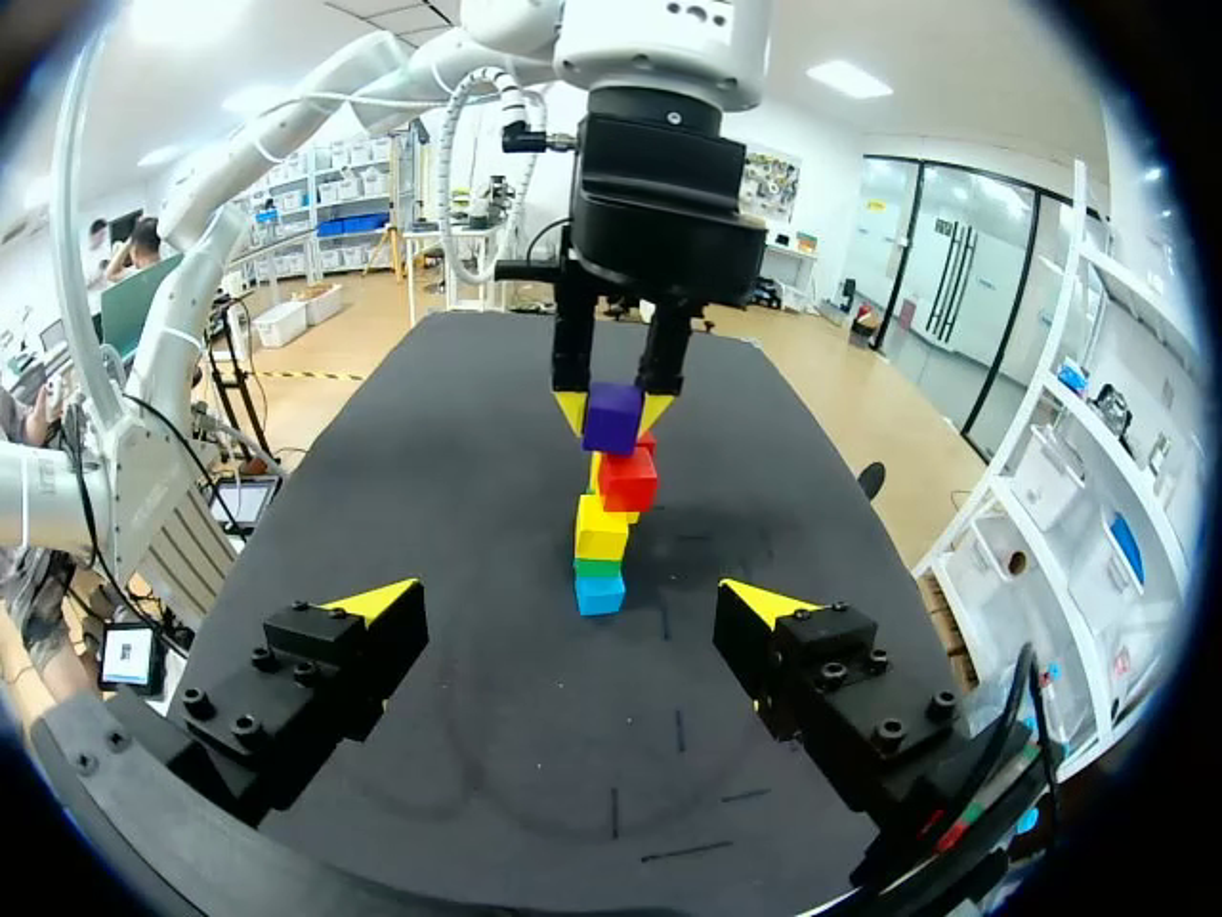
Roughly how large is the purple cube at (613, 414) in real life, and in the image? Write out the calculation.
Actual span ≈ 4.2 cm
Endpoints: (607, 454), (618, 384)
Span in the image = √((618 − 607)² + (454 − 384)²) = 71 px
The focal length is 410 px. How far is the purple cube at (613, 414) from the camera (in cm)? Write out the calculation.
Distance = focal length × actual span ÷ span in the image = 410 × 4.2 ÷ 71 = 24.3 cm
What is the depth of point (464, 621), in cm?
26.7
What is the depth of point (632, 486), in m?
0.240
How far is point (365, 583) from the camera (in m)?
0.276
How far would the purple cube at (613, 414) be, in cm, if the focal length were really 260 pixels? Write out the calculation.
Distance = focal length × actual span ÷ span in the image = 260 × 4.2 ÷ 71 = 15.4 cm
